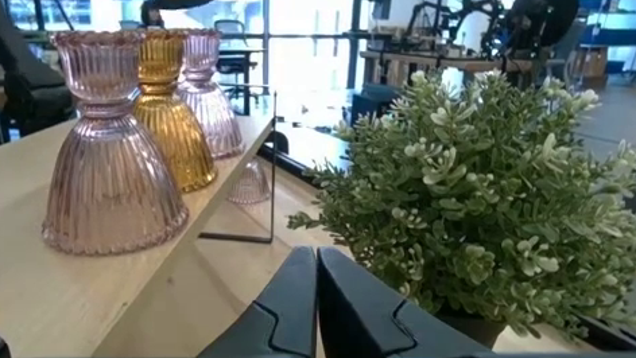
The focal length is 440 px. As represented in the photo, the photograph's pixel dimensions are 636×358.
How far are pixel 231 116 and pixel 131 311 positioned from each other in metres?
0.215

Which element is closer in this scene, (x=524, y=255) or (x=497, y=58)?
(x=524, y=255)

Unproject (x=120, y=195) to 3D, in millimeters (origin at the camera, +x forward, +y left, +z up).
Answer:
(185, 86, -7)

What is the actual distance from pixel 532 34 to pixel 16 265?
3954mm

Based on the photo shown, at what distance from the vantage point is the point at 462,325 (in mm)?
244

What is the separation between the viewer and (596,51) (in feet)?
14.065

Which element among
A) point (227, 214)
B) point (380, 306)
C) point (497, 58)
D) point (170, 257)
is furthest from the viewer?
point (497, 58)

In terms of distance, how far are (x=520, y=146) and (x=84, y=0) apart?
4001 millimetres

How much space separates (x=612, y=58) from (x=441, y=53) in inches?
82.91

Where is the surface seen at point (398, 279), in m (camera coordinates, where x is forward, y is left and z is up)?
(0.237, -0.042, -0.054)

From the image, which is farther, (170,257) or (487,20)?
(487,20)

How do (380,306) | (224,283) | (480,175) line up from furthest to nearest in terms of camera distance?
(224,283) > (480,175) > (380,306)

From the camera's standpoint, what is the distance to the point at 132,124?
198 mm

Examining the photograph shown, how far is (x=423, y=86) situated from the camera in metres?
0.245

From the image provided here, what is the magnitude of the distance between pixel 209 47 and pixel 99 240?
0.183m

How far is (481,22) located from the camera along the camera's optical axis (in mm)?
3538

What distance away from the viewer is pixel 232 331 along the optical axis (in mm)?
65

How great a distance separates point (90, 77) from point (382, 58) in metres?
3.580

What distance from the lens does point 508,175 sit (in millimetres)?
228

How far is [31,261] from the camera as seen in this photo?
17.3cm

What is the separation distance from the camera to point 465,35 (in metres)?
3.573

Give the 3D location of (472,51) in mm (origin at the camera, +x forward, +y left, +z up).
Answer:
(3345, -1118, 928)

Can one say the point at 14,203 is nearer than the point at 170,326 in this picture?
Yes
